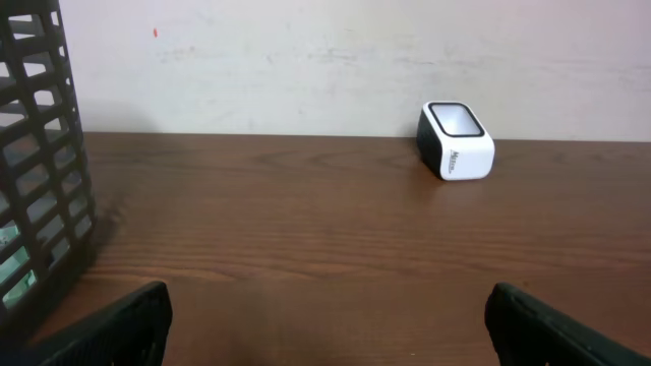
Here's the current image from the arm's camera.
how far till the fingertips are even with the basket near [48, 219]
Say it as you would aloud.
=> Fourteen centimetres.
Operator check: the basket left or right of TCP?
=> Left.
